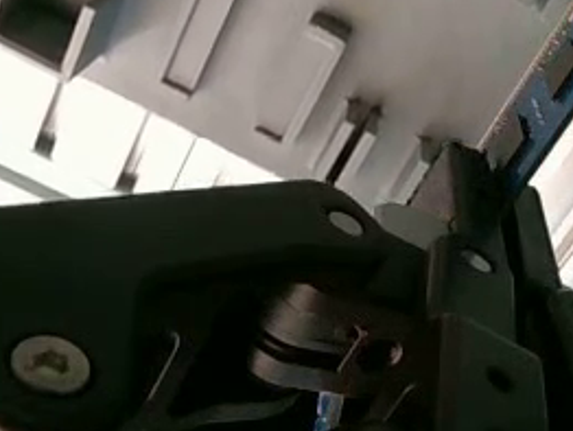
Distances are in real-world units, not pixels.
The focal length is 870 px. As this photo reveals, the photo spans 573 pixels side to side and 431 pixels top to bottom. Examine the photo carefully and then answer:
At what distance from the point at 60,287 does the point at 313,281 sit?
0.113 ft

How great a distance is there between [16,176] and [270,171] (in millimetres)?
123

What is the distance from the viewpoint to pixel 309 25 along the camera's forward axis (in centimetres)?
35.6

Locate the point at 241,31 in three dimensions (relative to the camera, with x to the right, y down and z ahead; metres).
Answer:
(-0.017, -0.076, 0.374)

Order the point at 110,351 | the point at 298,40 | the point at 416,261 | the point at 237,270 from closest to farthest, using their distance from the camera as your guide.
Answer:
the point at 110,351, the point at 237,270, the point at 416,261, the point at 298,40

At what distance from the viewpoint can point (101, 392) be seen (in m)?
0.08

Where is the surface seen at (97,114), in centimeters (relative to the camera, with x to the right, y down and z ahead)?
(-8.3, -4.5, 41.0)

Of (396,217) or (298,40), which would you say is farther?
(298,40)

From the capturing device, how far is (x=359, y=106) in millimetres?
380

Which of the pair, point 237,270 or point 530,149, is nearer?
point 237,270

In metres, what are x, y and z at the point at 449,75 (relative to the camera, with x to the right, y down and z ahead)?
(0.070, -0.060, 0.369)

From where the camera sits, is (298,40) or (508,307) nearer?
(508,307)

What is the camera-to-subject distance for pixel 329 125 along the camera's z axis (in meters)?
0.39

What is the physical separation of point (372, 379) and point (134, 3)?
0.29 meters

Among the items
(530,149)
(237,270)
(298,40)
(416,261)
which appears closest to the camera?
(237,270)

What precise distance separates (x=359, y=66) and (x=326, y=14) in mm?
26

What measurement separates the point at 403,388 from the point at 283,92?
0.929 feet

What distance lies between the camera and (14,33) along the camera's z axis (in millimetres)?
358

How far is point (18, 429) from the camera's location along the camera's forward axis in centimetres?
7.2

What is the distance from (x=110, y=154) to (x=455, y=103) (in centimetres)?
16.1

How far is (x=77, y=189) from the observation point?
0.43m

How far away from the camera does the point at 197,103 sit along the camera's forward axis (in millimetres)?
392

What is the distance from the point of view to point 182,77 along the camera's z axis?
0.38 meters
